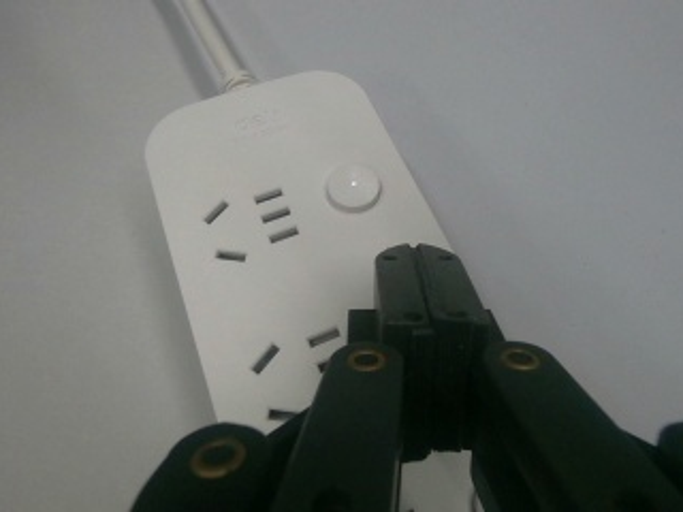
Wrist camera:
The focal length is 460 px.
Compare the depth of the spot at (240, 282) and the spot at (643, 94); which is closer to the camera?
The spot at (240, 282).
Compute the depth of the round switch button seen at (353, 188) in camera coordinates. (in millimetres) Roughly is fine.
~125 mm.
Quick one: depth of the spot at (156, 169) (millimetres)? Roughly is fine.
~130 mm.
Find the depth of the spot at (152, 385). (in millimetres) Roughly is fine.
~137 mm.
